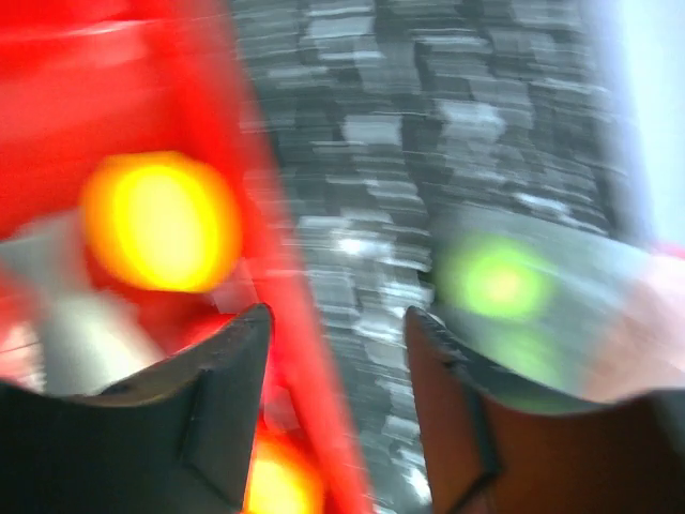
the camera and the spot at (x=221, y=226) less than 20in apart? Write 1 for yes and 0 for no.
1

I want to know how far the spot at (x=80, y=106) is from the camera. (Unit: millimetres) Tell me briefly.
The distance from the camera to the spot at (x=80, y=106) is 279mm.

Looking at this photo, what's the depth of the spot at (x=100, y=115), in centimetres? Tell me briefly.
The depth of the spot at (x=100, y=115) is 28.3cm.

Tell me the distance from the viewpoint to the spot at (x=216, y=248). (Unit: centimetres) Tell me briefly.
The estimated depth of the spot at (x=216, y=248) from the camera is 27.8cm.

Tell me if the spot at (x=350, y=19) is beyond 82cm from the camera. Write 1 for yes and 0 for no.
0

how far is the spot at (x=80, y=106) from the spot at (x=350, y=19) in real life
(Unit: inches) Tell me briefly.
Straight-line distance, the spot at (x=350, y=19) to the spot at (x=80, y=106): 9.1in.

